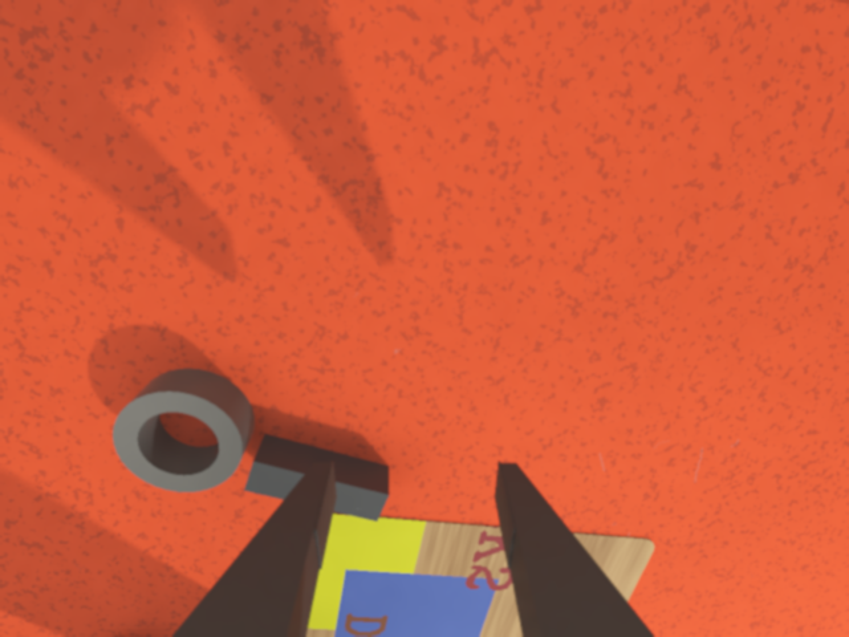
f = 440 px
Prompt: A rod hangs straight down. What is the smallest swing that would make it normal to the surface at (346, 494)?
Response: 0°

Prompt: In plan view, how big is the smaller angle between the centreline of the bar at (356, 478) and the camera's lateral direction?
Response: 22°

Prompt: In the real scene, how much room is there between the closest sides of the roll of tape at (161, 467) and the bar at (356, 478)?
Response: 0.005 meters

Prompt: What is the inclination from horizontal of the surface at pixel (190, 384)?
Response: 90°

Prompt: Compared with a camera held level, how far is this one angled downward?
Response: 67°

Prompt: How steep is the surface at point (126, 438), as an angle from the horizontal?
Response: 0°

